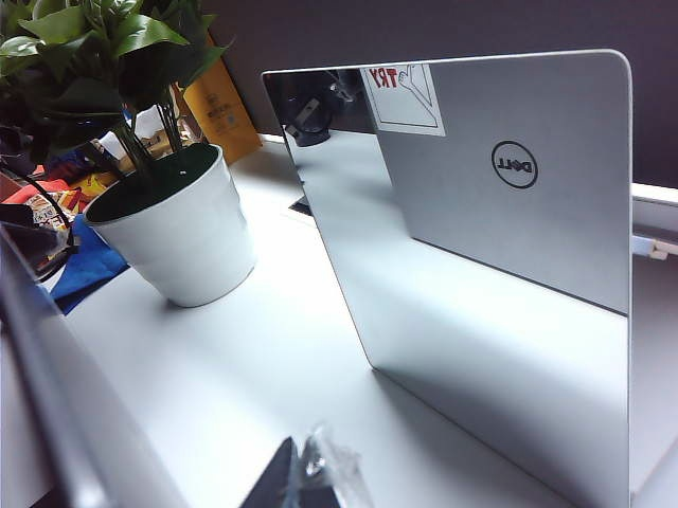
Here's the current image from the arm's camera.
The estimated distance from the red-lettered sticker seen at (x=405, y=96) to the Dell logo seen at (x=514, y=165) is 2.0 inches.
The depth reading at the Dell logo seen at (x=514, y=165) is 6.4 inches.
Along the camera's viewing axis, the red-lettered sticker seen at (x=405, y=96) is 7.3 inches out.
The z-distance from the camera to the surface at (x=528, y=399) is 9.1 inches.
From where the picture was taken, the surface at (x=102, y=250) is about 28.5 inches away.
